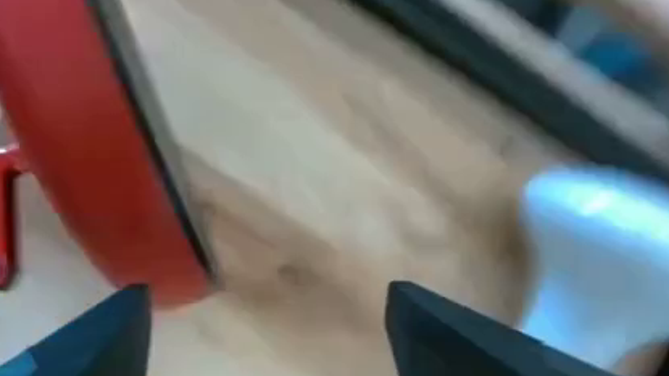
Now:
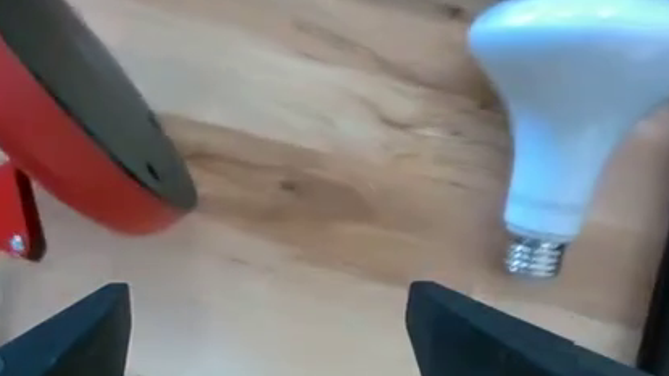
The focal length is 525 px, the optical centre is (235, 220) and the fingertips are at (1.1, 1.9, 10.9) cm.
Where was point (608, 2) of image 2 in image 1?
[668, 221]
